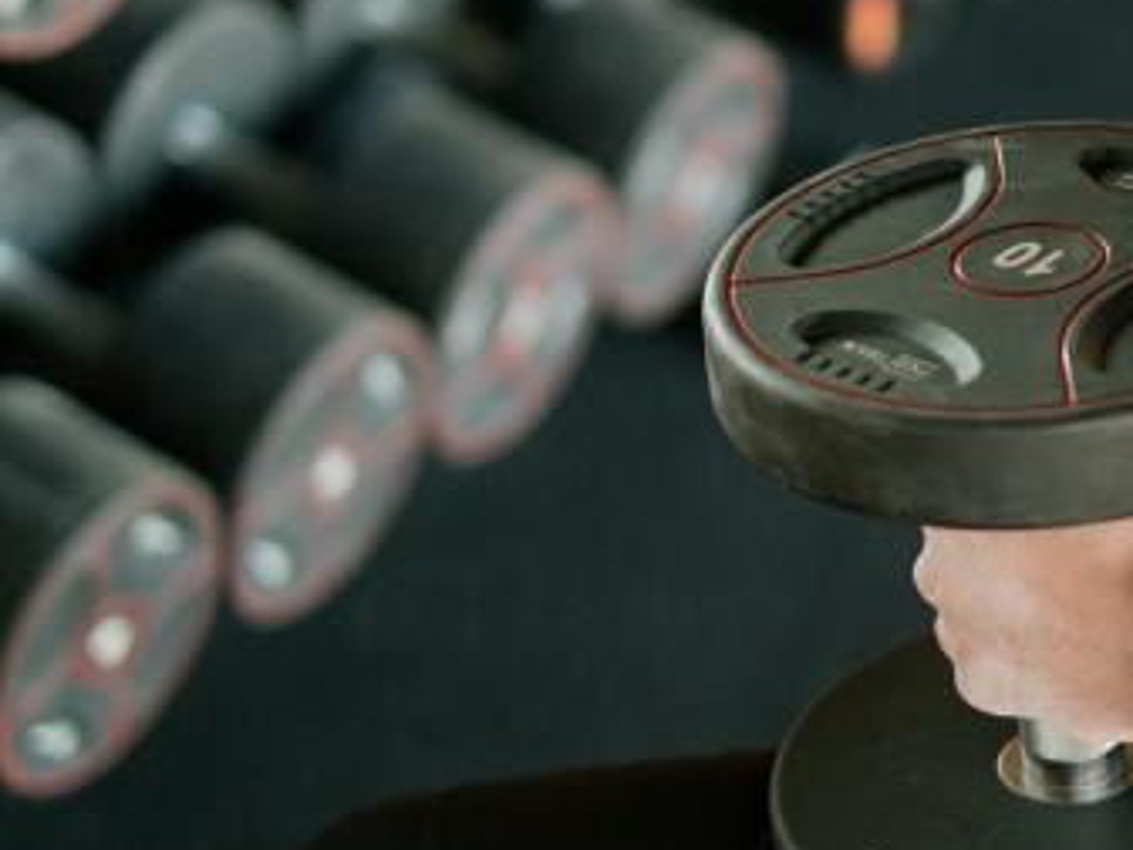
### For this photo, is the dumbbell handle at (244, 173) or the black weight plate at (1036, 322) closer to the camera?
The black weight plate

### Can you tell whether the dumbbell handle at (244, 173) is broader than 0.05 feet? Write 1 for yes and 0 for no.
1

